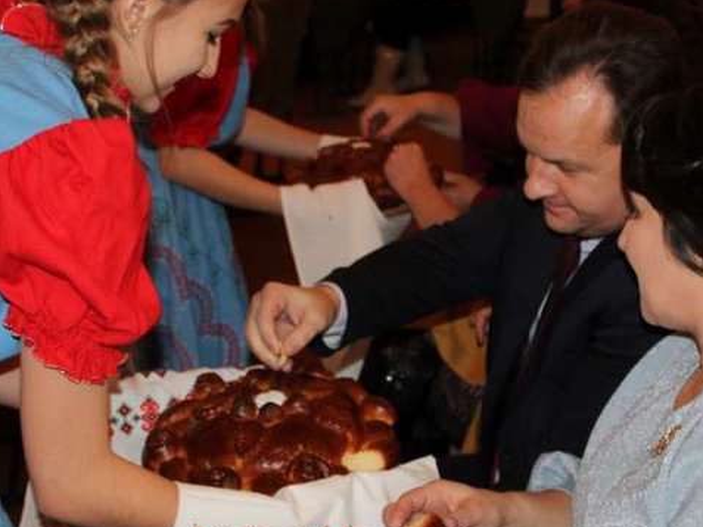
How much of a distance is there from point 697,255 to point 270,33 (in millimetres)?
4572

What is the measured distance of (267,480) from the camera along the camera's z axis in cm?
182

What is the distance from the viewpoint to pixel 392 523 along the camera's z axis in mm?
1634

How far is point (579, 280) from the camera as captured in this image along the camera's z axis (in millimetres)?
1992

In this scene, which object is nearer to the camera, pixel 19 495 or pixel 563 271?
pixel 563 271

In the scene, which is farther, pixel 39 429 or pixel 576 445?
pixel 576 445

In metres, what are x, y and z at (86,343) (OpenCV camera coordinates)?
(-0.25, 0.08, 1.35)

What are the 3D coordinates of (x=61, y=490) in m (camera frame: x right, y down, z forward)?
(-0.29, 0.23, 1.40)

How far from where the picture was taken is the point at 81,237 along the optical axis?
1.32 m

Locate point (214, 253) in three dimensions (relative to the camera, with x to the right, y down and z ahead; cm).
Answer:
(-29, -2, 299)

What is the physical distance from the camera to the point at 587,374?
1.96 metres

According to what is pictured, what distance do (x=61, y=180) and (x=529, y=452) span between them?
0.92m

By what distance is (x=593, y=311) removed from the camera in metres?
1.95

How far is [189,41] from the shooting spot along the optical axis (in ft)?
4.89

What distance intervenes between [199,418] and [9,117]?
698 millimetres

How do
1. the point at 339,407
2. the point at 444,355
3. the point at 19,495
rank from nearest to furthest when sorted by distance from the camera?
the point at 339,407, the point at 444,355, the point at 19,495

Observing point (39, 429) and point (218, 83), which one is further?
point (218, 83)

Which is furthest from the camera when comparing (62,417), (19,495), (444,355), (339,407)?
(19,495)

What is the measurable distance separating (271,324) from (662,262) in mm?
793

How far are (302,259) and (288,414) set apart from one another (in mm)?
888

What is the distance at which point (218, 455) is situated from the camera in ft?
6.12

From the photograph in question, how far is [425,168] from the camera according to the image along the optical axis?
2.90 meters

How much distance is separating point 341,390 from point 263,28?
1.25 meters
